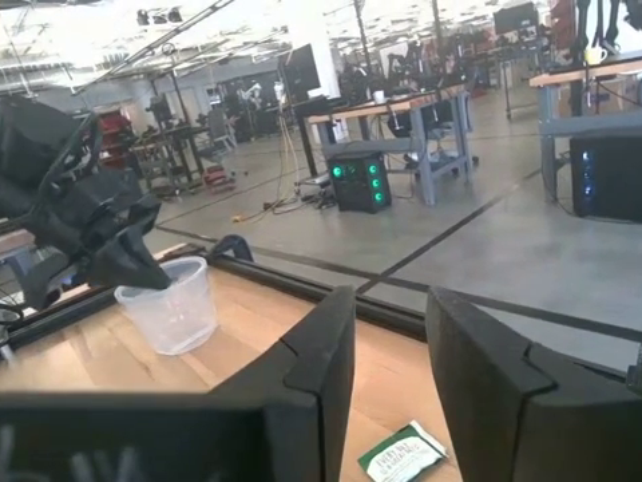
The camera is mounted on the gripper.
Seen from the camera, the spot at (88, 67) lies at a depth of 4484 mm.
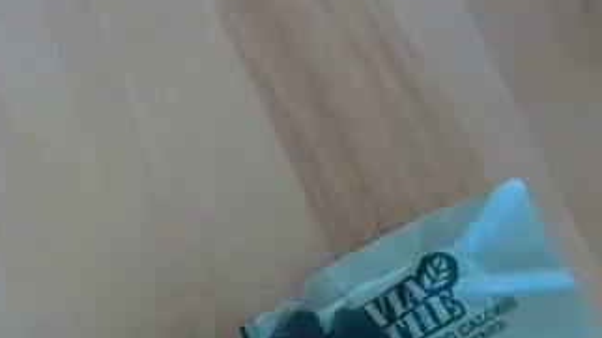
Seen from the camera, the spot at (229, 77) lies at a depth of 104 mm.
